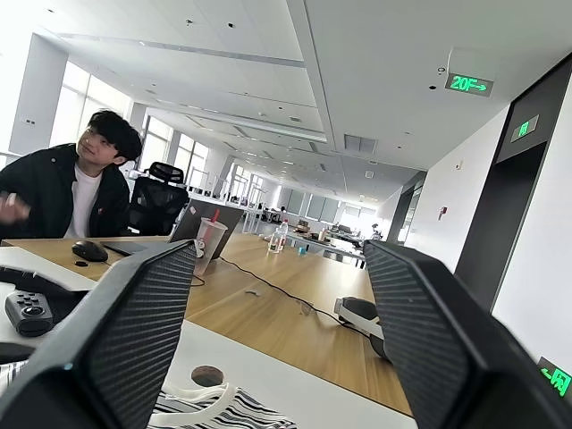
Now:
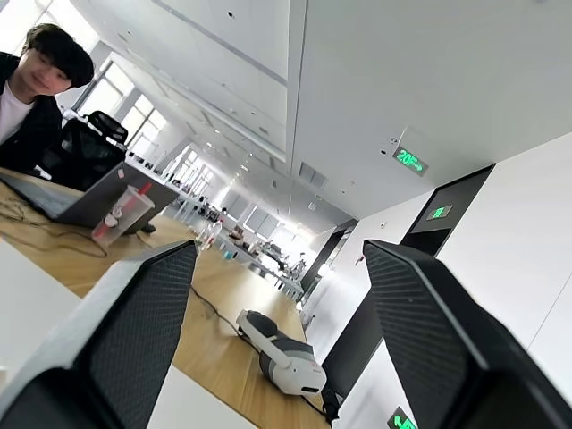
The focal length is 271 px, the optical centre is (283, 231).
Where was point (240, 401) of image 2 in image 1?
[368, 388]
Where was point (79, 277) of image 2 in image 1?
[190, 308]
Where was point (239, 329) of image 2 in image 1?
[339, 318]
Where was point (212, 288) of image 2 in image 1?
[299, 286]
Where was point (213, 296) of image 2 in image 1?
[303, 293]
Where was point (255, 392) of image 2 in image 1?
[378, 376]
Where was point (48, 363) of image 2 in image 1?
on the gripper
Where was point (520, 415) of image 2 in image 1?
on the gripper
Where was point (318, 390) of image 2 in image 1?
hidden
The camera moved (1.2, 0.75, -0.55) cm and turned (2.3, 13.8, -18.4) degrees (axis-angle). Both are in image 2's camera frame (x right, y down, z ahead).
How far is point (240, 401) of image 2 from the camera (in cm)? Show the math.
In image 1: (368, 388)
Lens distortion: small
Corrected for the turn = (368, 388) rotated by (-2.3, -13.8, 18.4) degrees = (248, 408)
Shift in x = 248 − 240 = 8 px, too small to triangulate
Depth ≈ 49.8 cm
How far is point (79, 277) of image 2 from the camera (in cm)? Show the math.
In image 1: (190, 308)
Lens distortion: small
Corrected for the turn = (190, 308) rotated by (-2.3, -13.8, 18.4) degrees = (82, 281)
Shift in y = 281 − 277 = 4 px, too small to triangulate
Depth ≈ 54.0 cm
